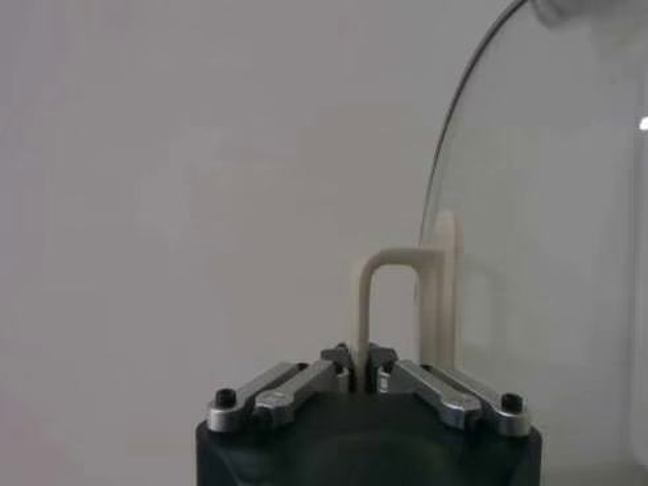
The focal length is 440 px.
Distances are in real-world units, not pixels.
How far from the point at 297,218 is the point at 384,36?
10.93 inches

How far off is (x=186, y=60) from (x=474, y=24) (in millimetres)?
410

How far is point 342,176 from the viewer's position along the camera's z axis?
607 mm

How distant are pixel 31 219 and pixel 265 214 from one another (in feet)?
1.238

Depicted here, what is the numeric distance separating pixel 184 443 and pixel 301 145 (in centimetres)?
46.1

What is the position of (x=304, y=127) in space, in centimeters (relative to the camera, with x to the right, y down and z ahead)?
(-2.7, -16.2, 61.6)

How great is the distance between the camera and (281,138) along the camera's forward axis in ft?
2.039

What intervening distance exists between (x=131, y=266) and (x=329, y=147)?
34.2 cm

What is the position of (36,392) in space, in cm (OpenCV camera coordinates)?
(-44.2, 23.0, 67.5)

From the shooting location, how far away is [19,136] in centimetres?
69.3

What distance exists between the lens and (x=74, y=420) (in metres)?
0.664

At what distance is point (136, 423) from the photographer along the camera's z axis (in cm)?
64.7

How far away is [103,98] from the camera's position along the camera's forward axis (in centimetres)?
67.0

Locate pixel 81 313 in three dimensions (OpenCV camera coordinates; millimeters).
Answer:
(-368, 107, 667)

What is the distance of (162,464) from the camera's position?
63.9 cm

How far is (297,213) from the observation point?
2.021 ft

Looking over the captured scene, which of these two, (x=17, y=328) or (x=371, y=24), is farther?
(x=17, y=328)

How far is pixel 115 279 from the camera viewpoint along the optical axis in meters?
0.659

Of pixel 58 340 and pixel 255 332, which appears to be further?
pixel 58 340

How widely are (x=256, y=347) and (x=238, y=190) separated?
0.740 ft
